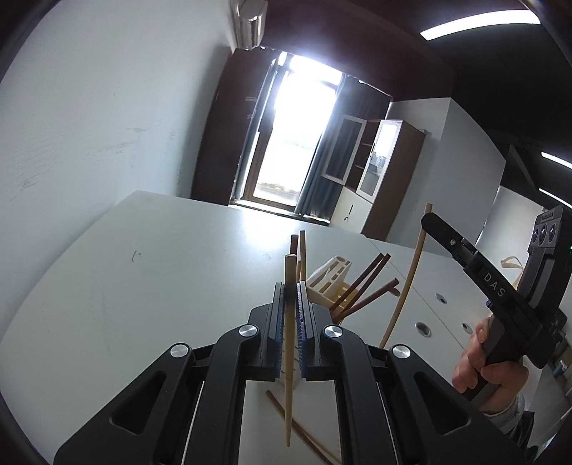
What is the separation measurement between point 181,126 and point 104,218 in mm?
1077

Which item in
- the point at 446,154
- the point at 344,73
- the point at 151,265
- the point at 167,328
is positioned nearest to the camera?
the point at 167,328

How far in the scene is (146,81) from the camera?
617mm

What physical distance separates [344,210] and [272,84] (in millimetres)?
2225

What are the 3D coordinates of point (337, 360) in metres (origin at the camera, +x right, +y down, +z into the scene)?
(0.017, 0.045, 0.068)

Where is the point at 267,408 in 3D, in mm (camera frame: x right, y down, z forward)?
(-33, 264, 258)

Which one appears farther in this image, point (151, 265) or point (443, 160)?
point (443, 160)

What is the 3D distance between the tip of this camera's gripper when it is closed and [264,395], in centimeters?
26.6

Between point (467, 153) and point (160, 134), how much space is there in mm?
3172

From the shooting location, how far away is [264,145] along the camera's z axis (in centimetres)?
316.4

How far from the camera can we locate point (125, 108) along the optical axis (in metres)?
0.567

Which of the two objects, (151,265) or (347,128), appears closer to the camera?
(151,265)

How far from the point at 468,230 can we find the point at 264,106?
355.9 centimetres

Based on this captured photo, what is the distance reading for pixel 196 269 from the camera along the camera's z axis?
1.658 ft

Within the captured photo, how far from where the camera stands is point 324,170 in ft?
10.826

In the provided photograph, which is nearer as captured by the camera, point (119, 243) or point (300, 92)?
point (119, 243)

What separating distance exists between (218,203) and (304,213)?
159.2cm

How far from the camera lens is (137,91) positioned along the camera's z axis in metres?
0.592

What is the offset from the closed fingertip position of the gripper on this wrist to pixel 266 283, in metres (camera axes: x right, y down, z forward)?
(-0.058, 0.087, 0.424)

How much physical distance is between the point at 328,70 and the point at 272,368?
385.2cm

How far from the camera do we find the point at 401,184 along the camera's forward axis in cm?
239.6

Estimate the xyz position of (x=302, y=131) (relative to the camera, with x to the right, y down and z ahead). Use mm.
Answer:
(214, -1649, 3184)

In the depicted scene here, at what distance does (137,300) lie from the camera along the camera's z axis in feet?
1.144

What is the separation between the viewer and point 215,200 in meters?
2.385

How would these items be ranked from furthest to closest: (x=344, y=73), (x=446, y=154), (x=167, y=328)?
(x=344, y=73) → (x=446, y=154) → (x=167, y=328)

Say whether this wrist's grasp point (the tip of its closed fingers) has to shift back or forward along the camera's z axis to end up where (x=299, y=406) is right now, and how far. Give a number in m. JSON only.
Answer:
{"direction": "forward", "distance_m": 0.142}

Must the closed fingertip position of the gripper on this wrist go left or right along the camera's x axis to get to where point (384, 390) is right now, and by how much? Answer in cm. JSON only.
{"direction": "right", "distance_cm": 3.5}
